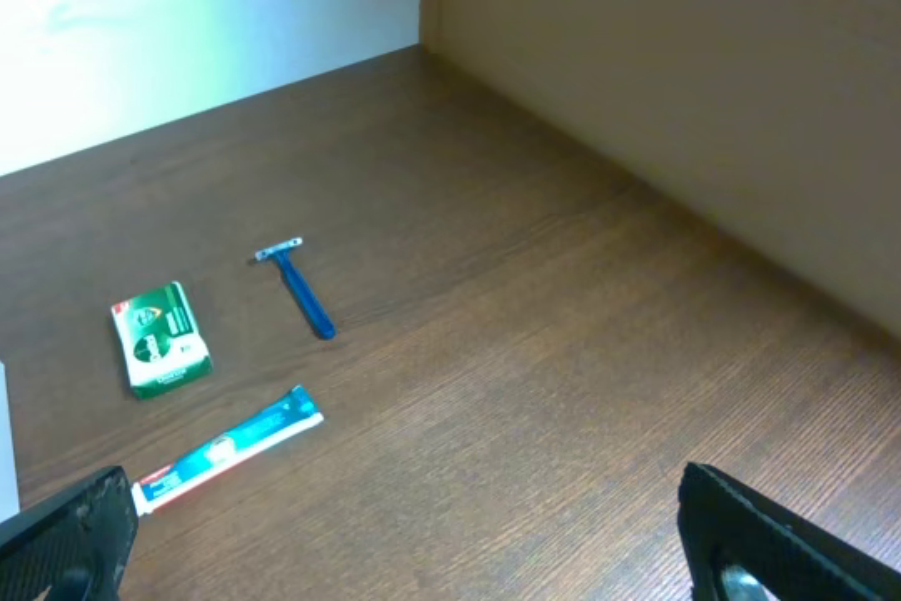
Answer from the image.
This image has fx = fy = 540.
Prompt: Would turning the camera right swing it away from or toward the green packet at (166,351)?
[A] away from
[B] toward
Response: A

Prompt: Which side of the image centre is crowded by the toothpaste tube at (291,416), right or left?
[A] right
[B] left
Response: B

